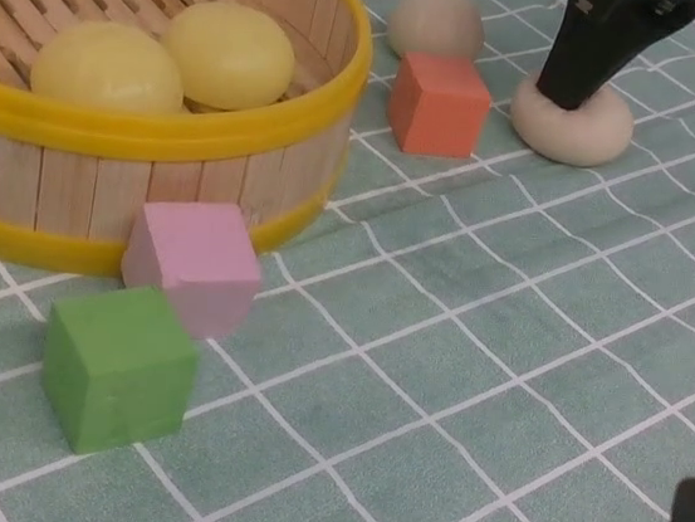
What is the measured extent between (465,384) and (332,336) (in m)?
0.051

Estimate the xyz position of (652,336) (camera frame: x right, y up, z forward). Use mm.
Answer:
(125, -31, 465)

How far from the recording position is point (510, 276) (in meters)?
0.474

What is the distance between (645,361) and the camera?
450 millimetres

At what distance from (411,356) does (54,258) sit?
0.436ft

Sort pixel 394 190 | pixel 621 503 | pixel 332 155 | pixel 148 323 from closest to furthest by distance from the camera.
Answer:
pixel 148 323, pixel 621 503, pixel 332 155, pixel 394 190

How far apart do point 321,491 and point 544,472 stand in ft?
0.270

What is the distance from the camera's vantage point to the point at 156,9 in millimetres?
530

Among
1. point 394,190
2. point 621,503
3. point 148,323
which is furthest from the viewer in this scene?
point 394,190

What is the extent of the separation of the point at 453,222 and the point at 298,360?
0.127m

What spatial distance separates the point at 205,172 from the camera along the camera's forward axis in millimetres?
393

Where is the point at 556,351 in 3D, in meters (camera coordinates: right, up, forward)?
(0.081, -0.035, 0.441)

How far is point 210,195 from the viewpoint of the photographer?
401 millimetres

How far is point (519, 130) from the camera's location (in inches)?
22.39

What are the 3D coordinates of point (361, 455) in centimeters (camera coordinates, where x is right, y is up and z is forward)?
(0.5, -6.4, 37.0)

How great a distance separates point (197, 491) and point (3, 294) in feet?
0.337

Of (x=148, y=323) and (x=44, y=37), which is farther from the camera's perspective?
(x=44, y=37)

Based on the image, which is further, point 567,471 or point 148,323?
point 567,471

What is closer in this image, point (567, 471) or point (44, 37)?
point (567, 471)

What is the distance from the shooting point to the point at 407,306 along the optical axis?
43.9cm

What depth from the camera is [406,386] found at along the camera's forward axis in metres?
0.402

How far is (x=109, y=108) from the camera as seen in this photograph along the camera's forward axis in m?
0.401

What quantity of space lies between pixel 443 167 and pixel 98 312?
229mm
